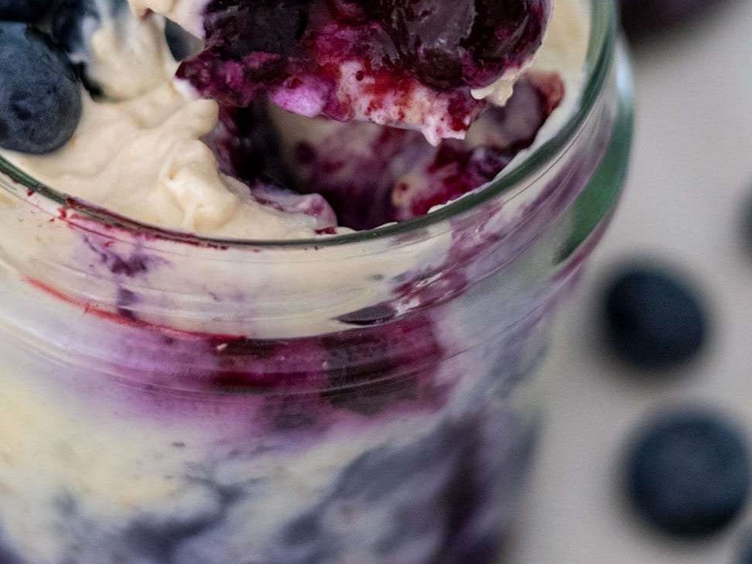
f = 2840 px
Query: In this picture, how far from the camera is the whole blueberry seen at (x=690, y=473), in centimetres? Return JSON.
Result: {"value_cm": 32.8}
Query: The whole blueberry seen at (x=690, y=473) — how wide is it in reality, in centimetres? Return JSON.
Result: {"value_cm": 1.5}
